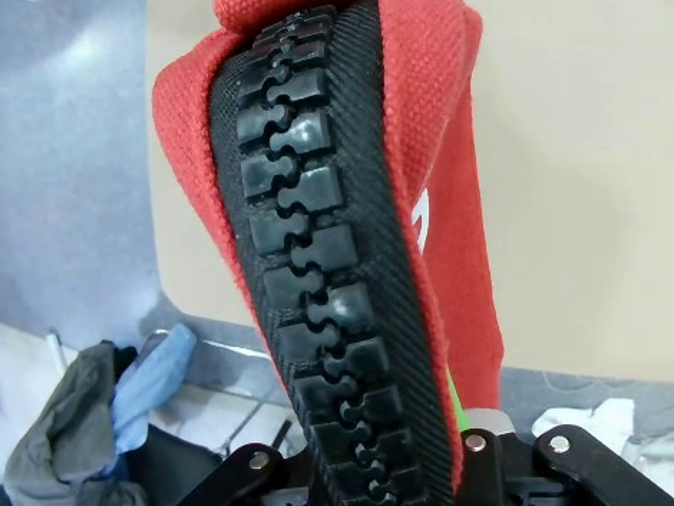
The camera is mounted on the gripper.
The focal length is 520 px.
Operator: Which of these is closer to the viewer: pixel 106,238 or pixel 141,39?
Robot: pixel 141,39
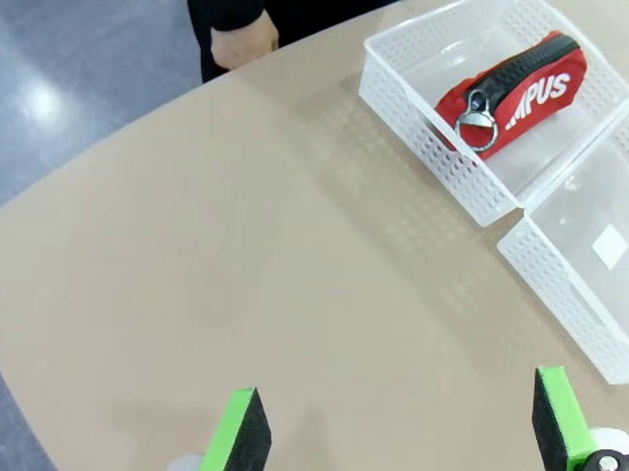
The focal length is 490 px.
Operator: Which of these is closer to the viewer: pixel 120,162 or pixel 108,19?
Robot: pixel 120,162
